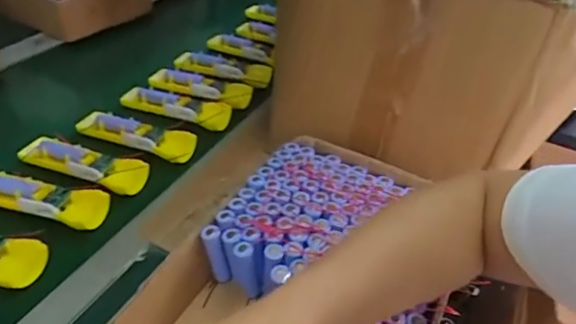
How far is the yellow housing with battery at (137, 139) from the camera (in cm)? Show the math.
Endpoints: (76, 123), (195, 151)
Real span ≈ 16.1 cm
Apparent span = √((195 − 76)² + (151 − 123)²) = 122 px
Focal length ≈ 500 px
Depth = focal length × real span ÷ apparent span = 500 × 16.1 ÷ 122 = 66.0 cm
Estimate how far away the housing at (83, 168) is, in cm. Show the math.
Endpoints: (20, 150), (146, 182)
Real span ≈ 16.0 cm
Apparent span = √((146 − 20)² + (182 − 150)²) = 130 px
Depth = focal length × real span ÷ apparent span = 500 × 16.0 ÷ 130 = 61.5 cm
